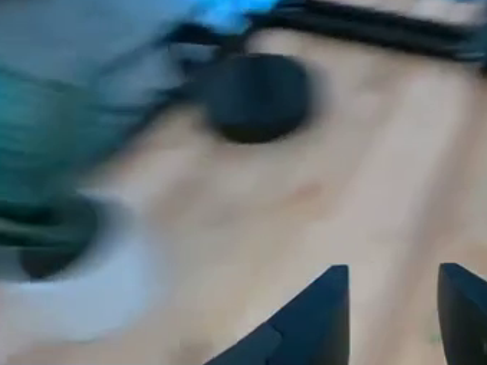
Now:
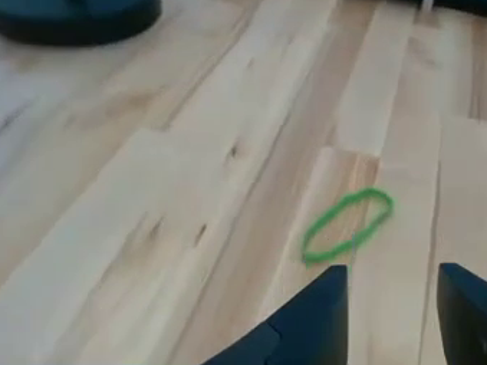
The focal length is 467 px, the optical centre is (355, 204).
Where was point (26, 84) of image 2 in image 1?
[231, 174]
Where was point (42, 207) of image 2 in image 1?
[248, 280]
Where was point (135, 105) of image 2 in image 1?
[307, 194]
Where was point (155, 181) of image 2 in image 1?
[323, 263]
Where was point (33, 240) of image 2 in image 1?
[244, 306]
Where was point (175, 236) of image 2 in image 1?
hidden
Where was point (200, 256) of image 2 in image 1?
[356, 329]
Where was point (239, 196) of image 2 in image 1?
[384, 278]
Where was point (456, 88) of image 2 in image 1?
out of view
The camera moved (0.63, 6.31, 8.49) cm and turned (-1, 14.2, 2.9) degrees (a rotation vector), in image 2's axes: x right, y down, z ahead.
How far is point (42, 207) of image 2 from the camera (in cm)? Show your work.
Match in image 1: (248, 280)
Lens distortion: small
Corrected for the turn = (248, 280) rotated by (1, -14.2, -2.9) degrees = (121, 287)
Shift in y = 287 - 207 = 80 px
Pixels from centre = 287 - 204 = 83 px
Depth = (focal length * move down - pixels from centre * move ahead) / shift = (467 * 6.31 - 83 * 8.49) / 80 = (2946.77 - 704.67) / 80 = 2242.1 / 80 = 28.0 cm
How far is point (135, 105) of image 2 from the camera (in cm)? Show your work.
Match in image 1: (307, 194)
Lens distortion: small
Corrected for the turn = (307, 194) rotated by (1, -14.2, -2.9) degrees = (184, 191)
Shift in y = 191 - 105 = 86 px
Pixels from centre = 191 - 204 = -13 px
Depth = (focal length * move down - pixels from centre * move ahead) / shift = (467 * 6.31 - (-13) * 8.49) / 86 = (2946.77 - (-110.37)) / 86 = 3057.14 / 86 = 35.5 cm
